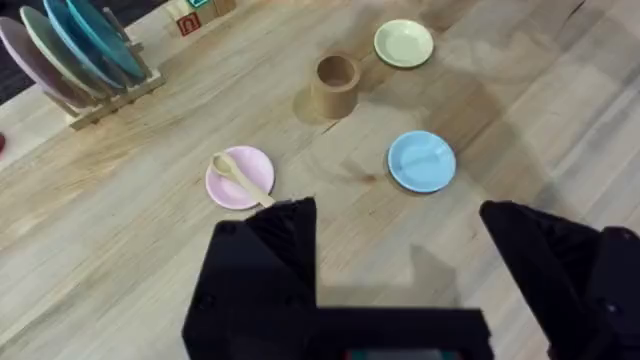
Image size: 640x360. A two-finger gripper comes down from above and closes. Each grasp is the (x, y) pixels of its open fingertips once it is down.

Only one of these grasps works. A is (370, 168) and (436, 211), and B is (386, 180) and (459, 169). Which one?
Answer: B

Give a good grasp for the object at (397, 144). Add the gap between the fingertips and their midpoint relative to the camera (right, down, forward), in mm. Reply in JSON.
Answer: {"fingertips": [[387, 144], [453, 183]], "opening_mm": 90, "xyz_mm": [123, -24, 436]}

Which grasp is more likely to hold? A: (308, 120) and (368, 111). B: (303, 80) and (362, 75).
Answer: B

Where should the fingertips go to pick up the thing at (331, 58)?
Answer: [[302, 85], [366, 89]]

